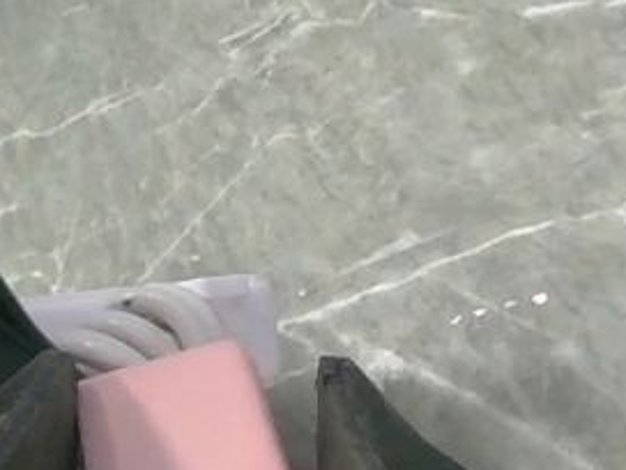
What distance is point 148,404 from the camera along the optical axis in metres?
0.133

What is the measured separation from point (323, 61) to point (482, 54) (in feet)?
0.239

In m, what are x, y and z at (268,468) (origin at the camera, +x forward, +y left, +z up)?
(0.126, 0.006, -0.030)

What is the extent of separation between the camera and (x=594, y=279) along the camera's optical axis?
1.008 ft

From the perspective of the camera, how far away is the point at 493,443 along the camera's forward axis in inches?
12.27

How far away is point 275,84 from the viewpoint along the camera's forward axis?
0.419m

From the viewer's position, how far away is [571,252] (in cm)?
31.5

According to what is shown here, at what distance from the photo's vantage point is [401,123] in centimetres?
37.2

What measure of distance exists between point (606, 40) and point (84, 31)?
0.292 metres

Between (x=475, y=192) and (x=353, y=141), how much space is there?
2.37 inches

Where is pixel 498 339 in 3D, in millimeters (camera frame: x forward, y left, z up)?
(321, -58, -33)

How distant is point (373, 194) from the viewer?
0.369 meters

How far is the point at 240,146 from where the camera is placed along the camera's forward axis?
1.380ft

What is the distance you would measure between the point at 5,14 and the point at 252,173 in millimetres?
253

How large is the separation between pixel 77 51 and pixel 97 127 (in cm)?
5.7

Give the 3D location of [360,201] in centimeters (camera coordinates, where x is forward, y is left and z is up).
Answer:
(37.2, -1.7, 1.2)

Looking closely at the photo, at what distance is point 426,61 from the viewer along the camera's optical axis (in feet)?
1.220
